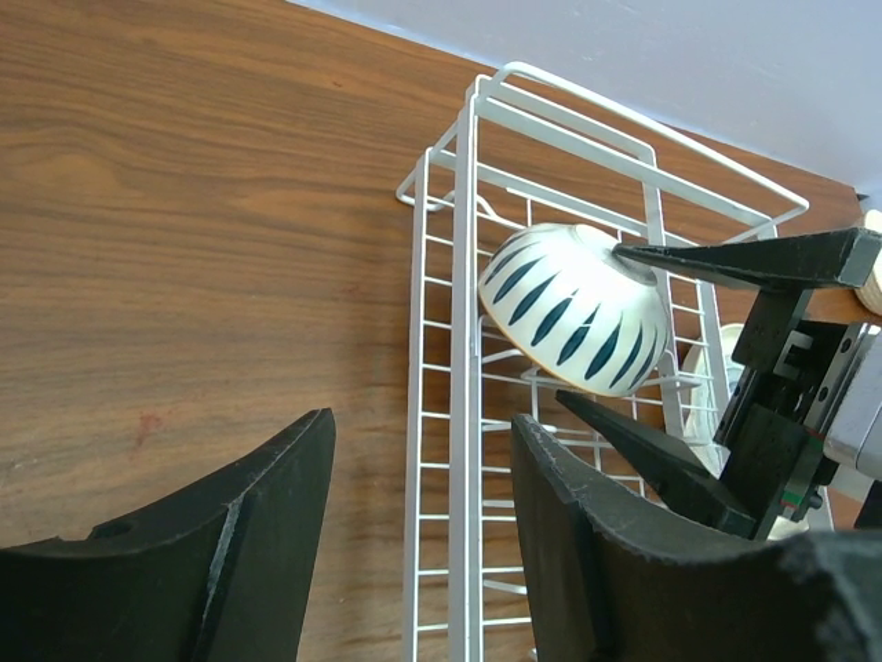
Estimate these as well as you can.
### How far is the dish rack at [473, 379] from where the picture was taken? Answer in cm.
Roughly 23.9 cm from the viewpoint.

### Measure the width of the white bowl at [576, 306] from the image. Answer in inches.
About 2.8 in across.

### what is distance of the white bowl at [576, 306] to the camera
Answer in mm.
It's roughly 257 mm from the lens.

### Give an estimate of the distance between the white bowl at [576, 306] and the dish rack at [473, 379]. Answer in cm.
I get 6.3 cm.

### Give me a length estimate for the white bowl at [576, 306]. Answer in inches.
I make the white bowl at [576, 306] about 3.9 in.

